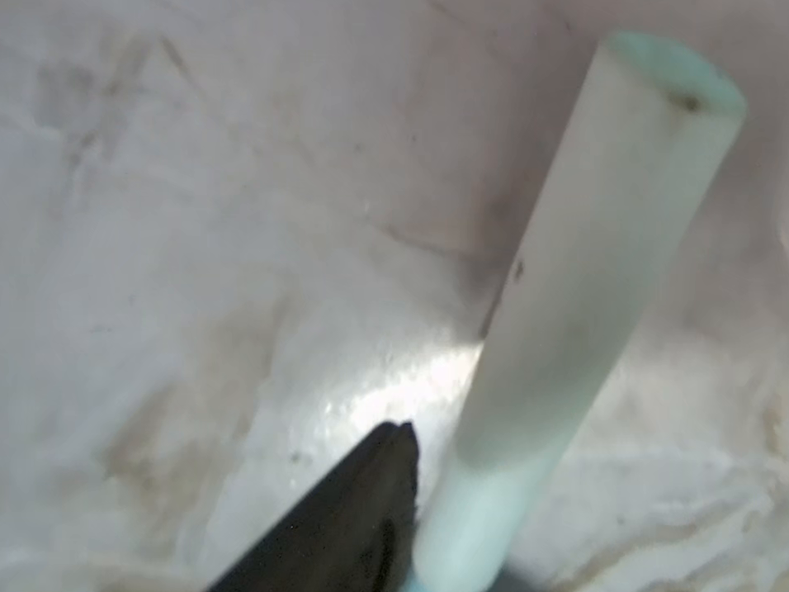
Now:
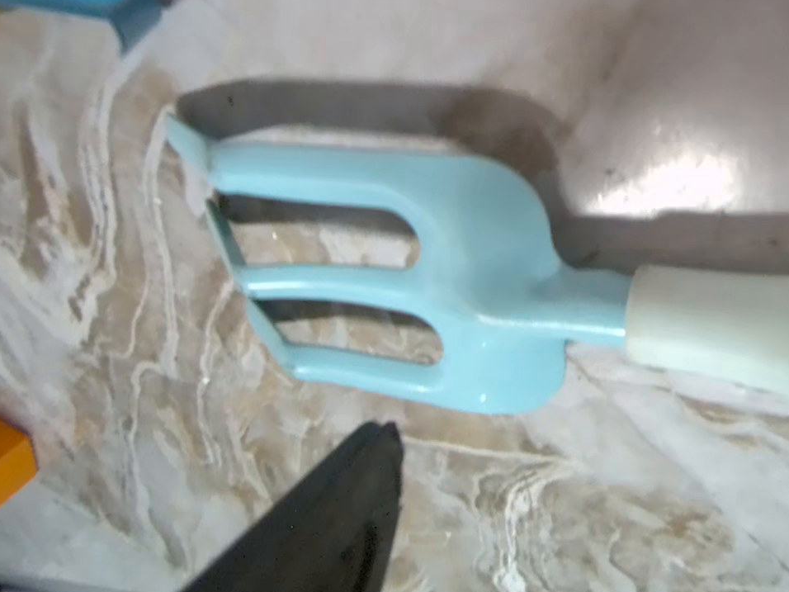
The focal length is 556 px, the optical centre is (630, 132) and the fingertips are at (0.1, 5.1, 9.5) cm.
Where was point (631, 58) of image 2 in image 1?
[283, 352]
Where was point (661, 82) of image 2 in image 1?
[317, 366]
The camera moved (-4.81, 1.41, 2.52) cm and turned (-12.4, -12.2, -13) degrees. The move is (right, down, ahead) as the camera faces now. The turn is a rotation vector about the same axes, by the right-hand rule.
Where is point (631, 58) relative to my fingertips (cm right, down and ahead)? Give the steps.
Same point in image 1: (283, 352)
Lens distortion: small
With the camera's turn undone = (283, 352) rotated by (12.4, 12.2, 13) degrees = (419, 150)
Shift in x = 419 - 631 = -212 px
Pixels from centre = 419 - 630 = -211 px
Depth = (focal length * move right - pixels from centre * move ahead) / shift = (556 * (-4.81) - (-211) * 2.52) / (-212) = (-2674.36 - (-531.72)) / (-212) = -2142.64 / (-212) = 10.1 cm
Right of the camera = (x - centre x) * depth / focal length = (631 - 630) * 10.1 / 556 = 0.0 cm
Down from the camera = (y - centre y) * depth / focal length = (58 - 132) * 10.1 / 556 = -1.3 cm
Offset = (right, down, depth) - fingertips = (0.0, -1.3, 10.1) - (0.1, 5.1, 9.5) = (-0.1, -6.4, 0.6) cm
Between the fingers? no
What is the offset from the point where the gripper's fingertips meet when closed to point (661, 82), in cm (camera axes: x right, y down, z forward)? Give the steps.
Same point in image 1: (317, 366)
Lens distortion: small
With the camera's turn undone = (317, 366) rotated by (12.4, 12.2, 13) degrees = (444, 168)
Shift in x = 444 - 661 = -217 px
Pixels from centre = 444 - 630 = -186 px
Depth = (focal length * move right - pixels from centre * move ahead) / shift = (556 * (-4.81) - (-186) * 2.52) / (-217) = (-2674.36 - (-468.72)) / (-217) = -2205.64 / (-217) = 10.2 cm
Right of the camera = (x - centre x) * depth / focal length = (661 - 630) * 10.2 / 556 = 0.6 cm
Down from the camera = (y - centre y) * depth / focal length = (82 - 132) * 10.2 / 556 = -0.9 cm
Offset = (right, down, depth) - fingertips = (0.6, -0.9, 10.2) - (0.1, 5.1, 9.5) = (0.5, -6.0, 0.7) cm
Between the fingers? no
